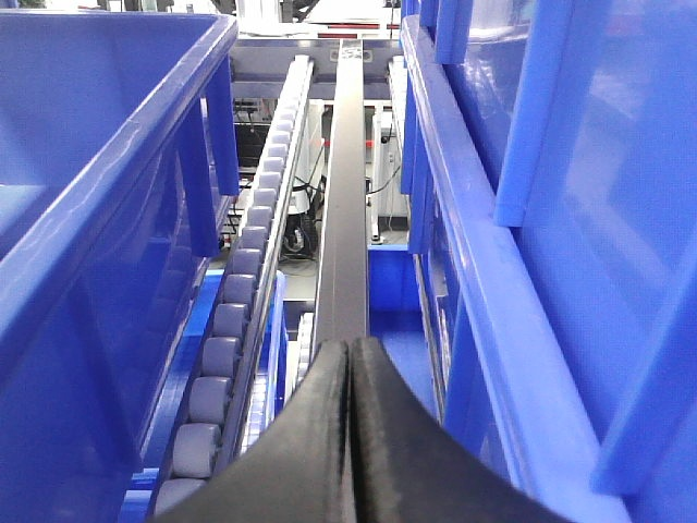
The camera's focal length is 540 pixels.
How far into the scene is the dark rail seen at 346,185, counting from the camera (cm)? Estimated at 53.2 cm.
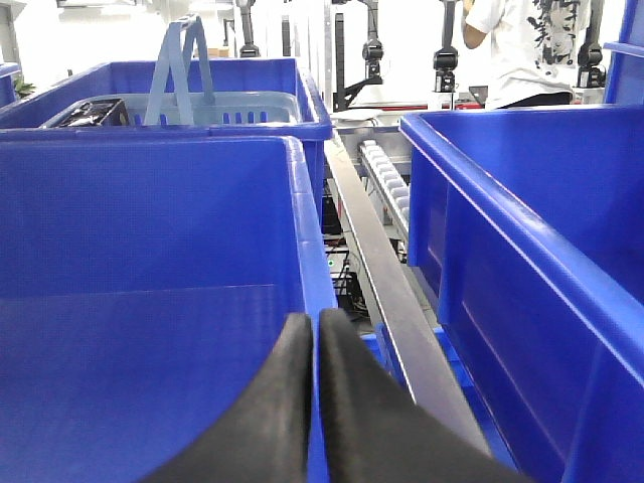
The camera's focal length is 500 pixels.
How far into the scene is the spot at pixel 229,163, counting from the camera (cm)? Estimated at 45.7 cm.
